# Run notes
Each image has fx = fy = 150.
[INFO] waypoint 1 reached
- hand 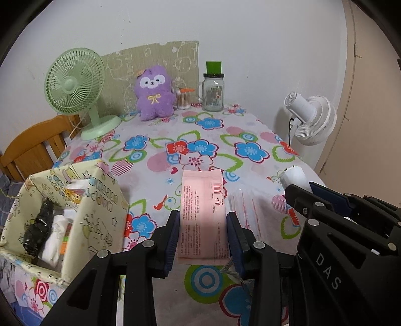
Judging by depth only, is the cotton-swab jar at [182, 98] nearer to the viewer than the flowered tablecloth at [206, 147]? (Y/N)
N
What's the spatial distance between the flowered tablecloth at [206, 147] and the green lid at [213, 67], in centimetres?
31 cm
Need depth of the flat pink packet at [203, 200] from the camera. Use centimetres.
13 cm
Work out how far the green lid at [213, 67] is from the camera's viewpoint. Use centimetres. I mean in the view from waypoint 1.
42 cm
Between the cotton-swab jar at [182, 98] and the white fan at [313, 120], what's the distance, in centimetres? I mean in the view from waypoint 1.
60 cm
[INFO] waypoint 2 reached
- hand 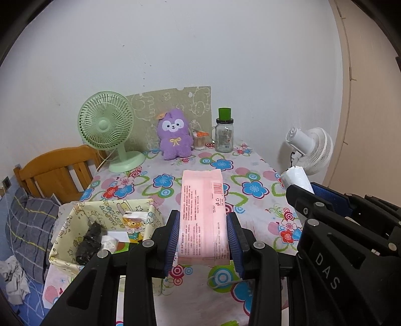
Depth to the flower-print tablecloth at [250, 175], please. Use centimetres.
49 cm
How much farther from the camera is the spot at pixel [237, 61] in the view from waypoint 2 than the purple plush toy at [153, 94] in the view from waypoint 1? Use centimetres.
13 cm
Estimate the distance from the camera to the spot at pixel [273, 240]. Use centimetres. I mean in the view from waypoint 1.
18 cm
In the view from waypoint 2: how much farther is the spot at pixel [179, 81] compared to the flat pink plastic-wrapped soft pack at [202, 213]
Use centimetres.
47 cm
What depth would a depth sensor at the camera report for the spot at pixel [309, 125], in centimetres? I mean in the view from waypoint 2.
82 cm
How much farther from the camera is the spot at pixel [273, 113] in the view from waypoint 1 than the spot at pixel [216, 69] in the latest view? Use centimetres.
15 cm
